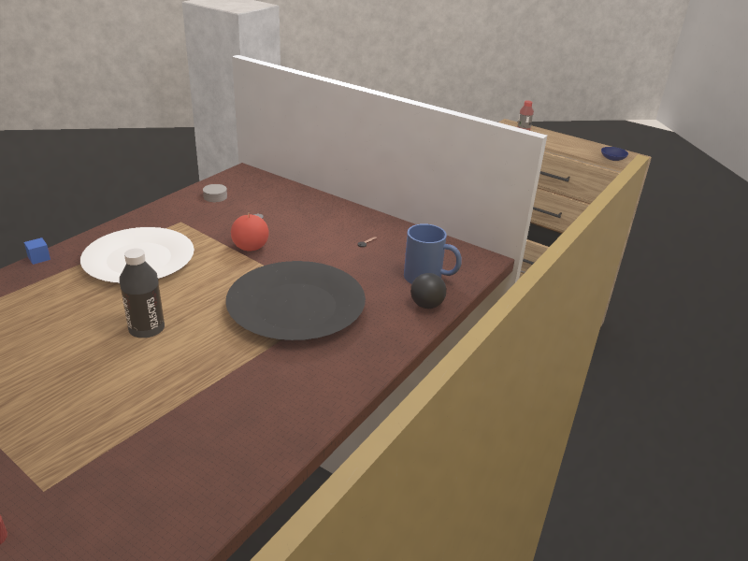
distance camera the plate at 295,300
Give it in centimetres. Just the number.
123
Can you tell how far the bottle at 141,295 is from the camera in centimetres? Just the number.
108
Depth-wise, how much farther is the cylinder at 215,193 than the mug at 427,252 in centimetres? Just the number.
28
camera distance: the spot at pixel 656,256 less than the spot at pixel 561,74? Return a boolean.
true
